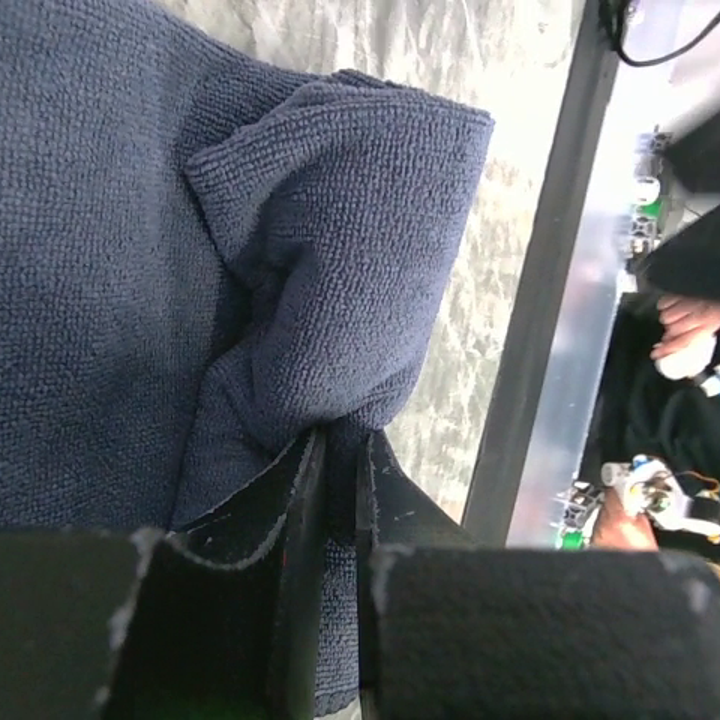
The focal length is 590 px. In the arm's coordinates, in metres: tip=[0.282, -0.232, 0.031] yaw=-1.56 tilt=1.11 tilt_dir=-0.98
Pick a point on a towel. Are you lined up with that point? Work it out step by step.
Towel: at (176, 248)
Spot straight below the gripper: (279, 413)
Offset right in the picture ≈ -0.029 m
Offset up in the picture ≈ 0.049 m
Picture right, in the arm's axes = (cos(yaw), sin(yaw)) = (cos(-1.56), sin(-1.56)) = (0.011, -1.000)
Picture up, in the arm's axes = (-sin(yaw), cos(yaw)) = (1.000, 0.011)
Move = offset right × picture right + offset up × picture up = -0.029 × (0.011, -1.000) + 0.049 × (1.000, 0.011) = (0.049, 0.030) m
New position = tip + move = (0.282, -0.232) + (0.049, 0.030) = (0.331, -0.202) m
Length of the move = √(0.049² + 0.030²) = 0.057 m
Lined up (within 0.02 m)? 0.057 ≥ 0.02, so no
